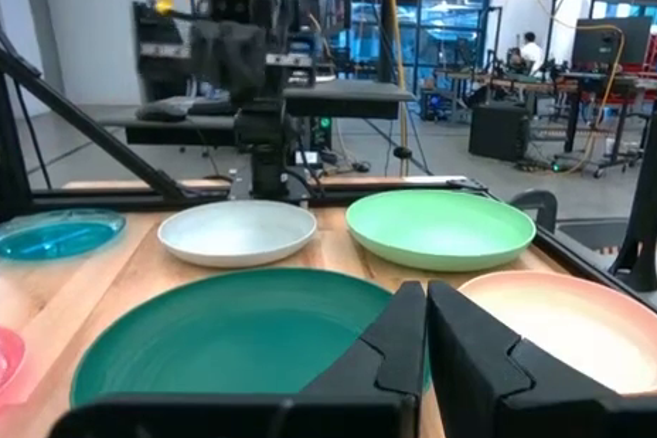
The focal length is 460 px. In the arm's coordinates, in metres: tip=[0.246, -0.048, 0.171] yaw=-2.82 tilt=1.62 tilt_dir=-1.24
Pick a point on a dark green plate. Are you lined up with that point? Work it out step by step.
Dark green plate: at (232, 336)
Spot straight below the gripper: below the image
Error right in the image: about -0.138 m
Error up in the image: about 0.251 m
Image right, in the arm's axes = (cos(yaw), sin(yaw)) = (cos(-2.82), sin(-2.82)) = (-0.949, -0.316)
Image up, in the arm's axes = (-sin(yaw), cos(yaw)) = (0.316, -0.949)
Move = error right * image right + error up * image up = -0.138 * (-0.949, -0.316) + 0.251 * (0.316, -0.949) = (0.210, -0.195) m
Goal = tip + move = (0.246, -0.048) + (0.210, -0.195) = (0.456, -0.243) m
Length of the move = sqrt(0.210^2 + (-0.195)^2) = 0.287 m
Lined up (within 0.02 m)? 0.287 >= 0.02, so no
